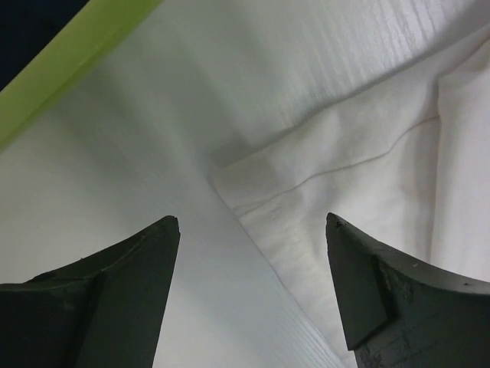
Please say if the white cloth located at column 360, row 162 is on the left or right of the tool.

right

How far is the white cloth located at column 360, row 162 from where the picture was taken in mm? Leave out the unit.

162

